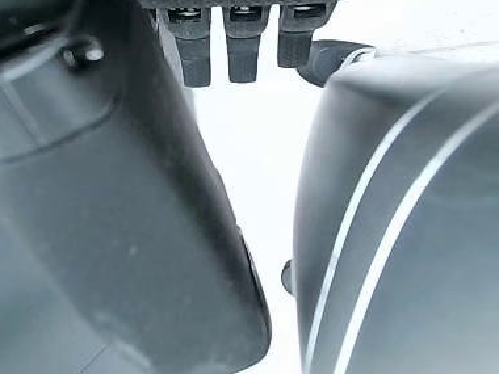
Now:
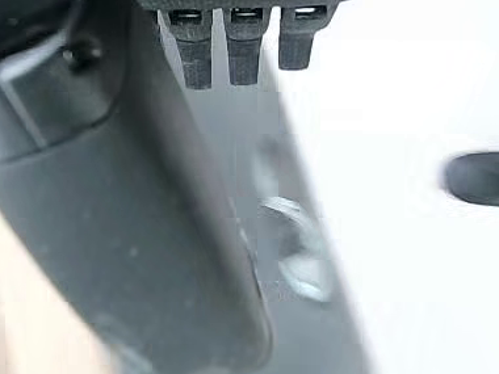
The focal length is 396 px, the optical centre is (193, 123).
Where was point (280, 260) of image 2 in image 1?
hidden
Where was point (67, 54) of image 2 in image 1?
on the gripper
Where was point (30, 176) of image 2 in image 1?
on the gripper
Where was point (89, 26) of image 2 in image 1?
on the gripper
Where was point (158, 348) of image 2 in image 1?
on the gripper
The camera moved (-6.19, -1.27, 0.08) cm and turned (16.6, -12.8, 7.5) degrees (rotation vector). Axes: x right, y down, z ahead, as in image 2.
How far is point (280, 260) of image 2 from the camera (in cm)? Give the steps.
In image 1: hidden, so can't triangulate
Estimated depth ≈ 51.2 cm
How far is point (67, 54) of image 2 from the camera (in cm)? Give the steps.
In image 1: it moves with the camera, so can't triangulate
Estimated depth ≈ 5.5 cm
